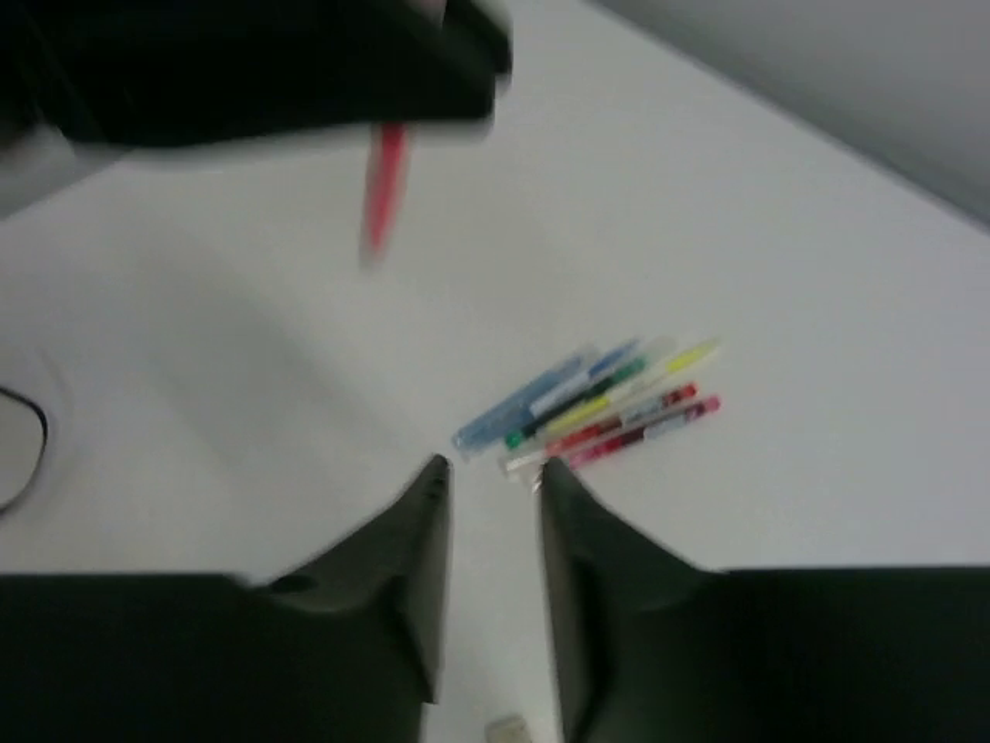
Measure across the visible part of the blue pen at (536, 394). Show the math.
Actual size ≈ 11.8 cm
Opposite edges: (457, 448), (597, 354)
Size in pixels = √((597 − 457)² + (448 − 354)²) = 169 px
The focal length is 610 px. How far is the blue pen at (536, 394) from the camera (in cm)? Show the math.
Distance from the camera = focal length × actual size ÷ size in pixels = 610 × 11.8 ÷ 169 = 42.6 cm
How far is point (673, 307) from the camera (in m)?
0.450
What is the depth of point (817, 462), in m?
0.388
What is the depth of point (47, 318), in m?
0.454
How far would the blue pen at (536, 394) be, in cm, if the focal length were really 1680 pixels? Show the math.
Distance from the camera = focal length × actual size ÷ size in pixels = 1680 × 11.8 ÷ 169 = 117.3 cm
